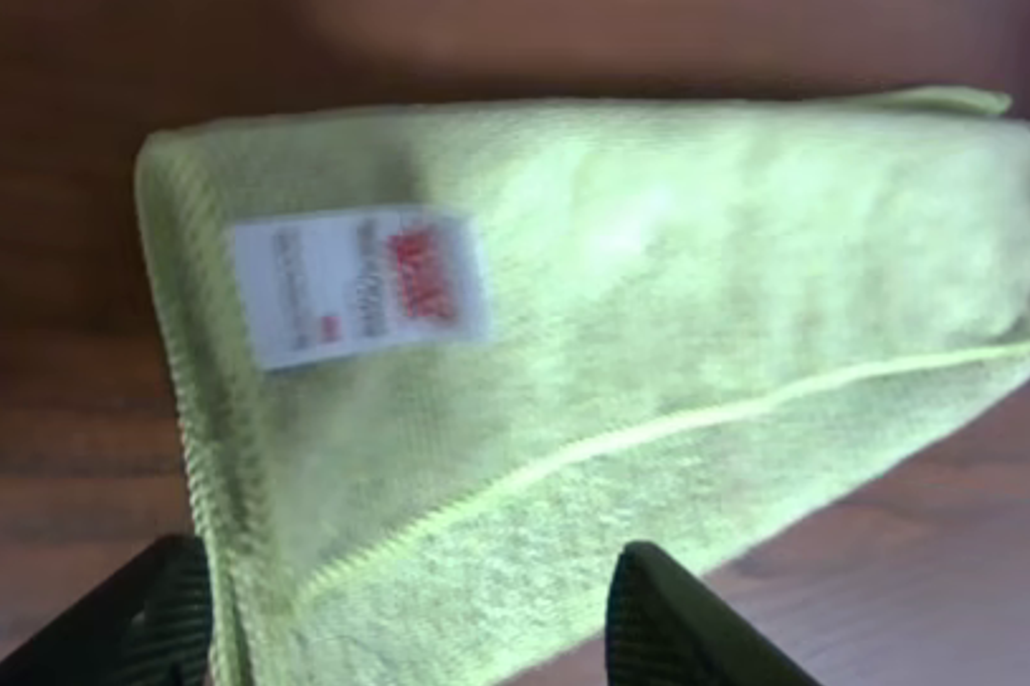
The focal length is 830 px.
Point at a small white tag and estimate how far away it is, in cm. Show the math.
Position in the image: (360, 277)
Edges: (349, 211), (369, 349)
Apparent size = √((369 − 349)² + (349 − 211)²) = 139 px
Real size ≈ 2.2 cm
Distance = focal length × real size ÷ apparent size = 830 × 2.2 ÷ 139 = 13.1 cm
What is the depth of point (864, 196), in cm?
22.9
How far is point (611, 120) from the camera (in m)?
0.172
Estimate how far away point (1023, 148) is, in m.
0.282
